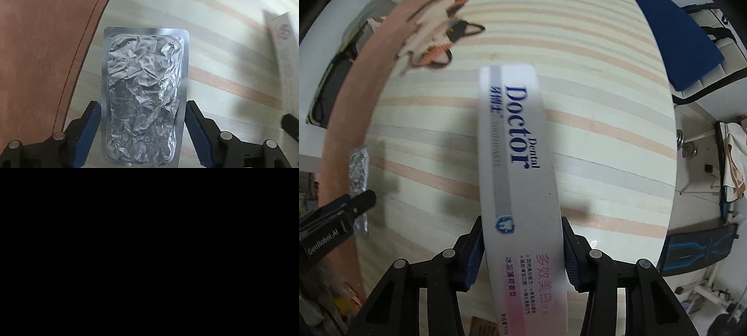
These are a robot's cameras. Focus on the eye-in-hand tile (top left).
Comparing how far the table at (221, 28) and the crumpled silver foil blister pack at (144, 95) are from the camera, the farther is the table.
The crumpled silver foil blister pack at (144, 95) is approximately 7.1cm in width.
